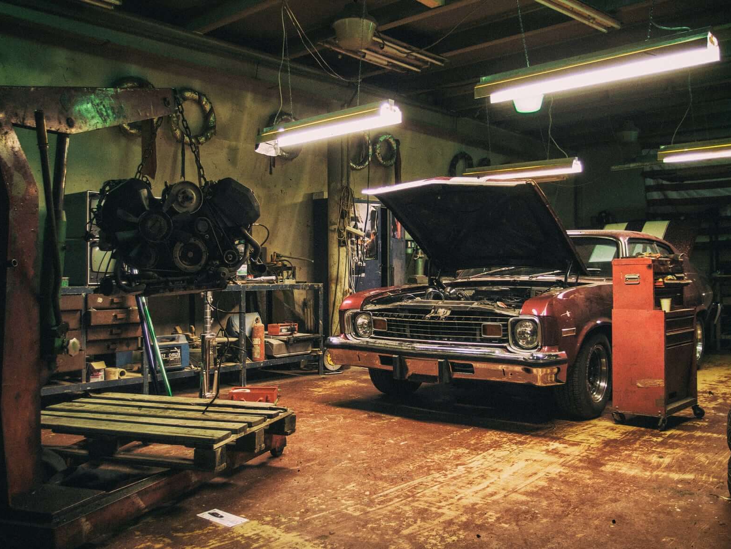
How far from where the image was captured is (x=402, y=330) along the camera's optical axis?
5063 mm

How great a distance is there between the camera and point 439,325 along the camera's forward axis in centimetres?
481

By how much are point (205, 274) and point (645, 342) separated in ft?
10.5

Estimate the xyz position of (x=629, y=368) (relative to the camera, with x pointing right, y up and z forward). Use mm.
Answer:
(1943, -692, 4551)

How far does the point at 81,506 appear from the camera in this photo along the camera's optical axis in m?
2.55

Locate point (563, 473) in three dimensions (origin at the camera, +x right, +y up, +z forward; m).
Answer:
(1.14, -1.15, 3.57)

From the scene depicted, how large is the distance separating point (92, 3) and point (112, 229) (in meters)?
3.51

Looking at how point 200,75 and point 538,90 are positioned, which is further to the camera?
point 200,75

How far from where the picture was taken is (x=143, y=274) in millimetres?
2983

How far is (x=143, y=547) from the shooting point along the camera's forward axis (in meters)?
2.60

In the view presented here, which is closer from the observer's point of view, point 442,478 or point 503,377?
point 442,478

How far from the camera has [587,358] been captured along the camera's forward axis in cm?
475

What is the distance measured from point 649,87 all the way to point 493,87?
19.4ft

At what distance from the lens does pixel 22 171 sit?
2537 mm

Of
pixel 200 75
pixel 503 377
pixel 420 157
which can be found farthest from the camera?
pixel 420 157

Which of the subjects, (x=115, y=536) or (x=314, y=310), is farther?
(x=314, y=310)

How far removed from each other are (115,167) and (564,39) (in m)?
5.68

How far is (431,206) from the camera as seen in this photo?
5243mm

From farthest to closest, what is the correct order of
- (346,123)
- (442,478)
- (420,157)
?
(420,157)
(346,123)
(442,478)

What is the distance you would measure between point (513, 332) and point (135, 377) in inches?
132

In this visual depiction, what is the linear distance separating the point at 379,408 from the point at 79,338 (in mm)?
2638

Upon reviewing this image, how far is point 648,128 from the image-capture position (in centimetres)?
1262

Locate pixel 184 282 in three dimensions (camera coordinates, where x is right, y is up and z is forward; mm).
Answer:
(-921, -38, 3111)
